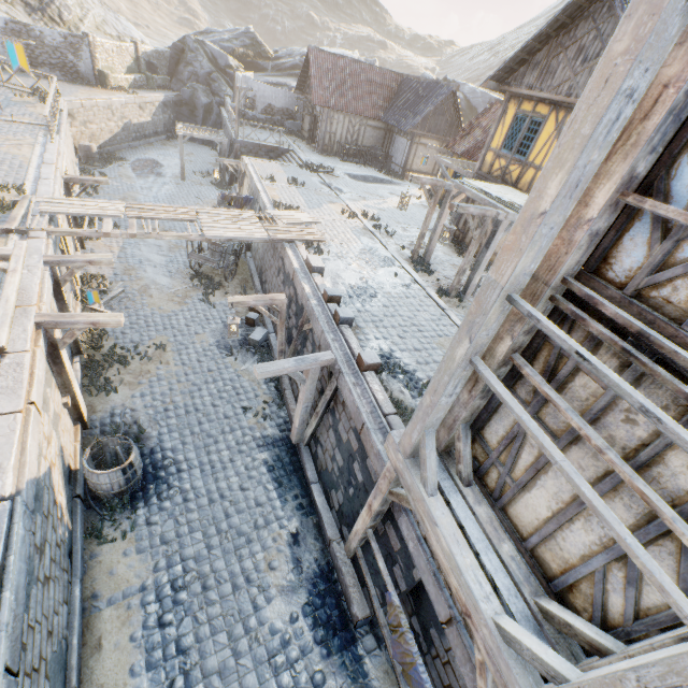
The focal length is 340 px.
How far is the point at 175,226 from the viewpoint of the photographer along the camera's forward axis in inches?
736

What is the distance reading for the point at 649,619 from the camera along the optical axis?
3.05 metres

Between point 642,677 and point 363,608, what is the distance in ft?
16.8

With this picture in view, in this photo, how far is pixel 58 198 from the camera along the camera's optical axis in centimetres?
1044

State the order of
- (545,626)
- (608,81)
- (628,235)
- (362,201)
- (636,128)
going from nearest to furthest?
(608,81), (636,128), (628,235), (545,626), (362,201)

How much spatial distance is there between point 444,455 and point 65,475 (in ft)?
24.0

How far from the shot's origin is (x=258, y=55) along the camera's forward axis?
39500 mm

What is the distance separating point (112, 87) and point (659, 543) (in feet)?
129

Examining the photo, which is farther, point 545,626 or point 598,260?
point 545,626

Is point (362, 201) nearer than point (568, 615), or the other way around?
point (568, 615)

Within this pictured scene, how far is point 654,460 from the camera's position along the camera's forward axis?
300 cm

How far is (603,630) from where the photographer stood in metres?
3.45

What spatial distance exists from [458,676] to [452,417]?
356 cm

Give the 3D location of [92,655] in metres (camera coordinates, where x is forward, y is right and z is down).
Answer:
(5.54, -4.04, 5.01)

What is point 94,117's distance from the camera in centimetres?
2361

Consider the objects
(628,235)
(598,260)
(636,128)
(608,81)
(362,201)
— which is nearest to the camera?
(608,81)

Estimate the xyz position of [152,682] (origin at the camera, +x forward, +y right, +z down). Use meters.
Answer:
(5.36, -2.99, 5.27)

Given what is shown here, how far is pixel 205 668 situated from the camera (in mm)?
5582

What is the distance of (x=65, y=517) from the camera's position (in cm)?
637

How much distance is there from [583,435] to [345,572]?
559 centimetres

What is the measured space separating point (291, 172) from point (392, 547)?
65.4 ft

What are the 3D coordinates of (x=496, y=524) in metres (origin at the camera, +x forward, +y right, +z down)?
(4.43, 1.96, 2.32)
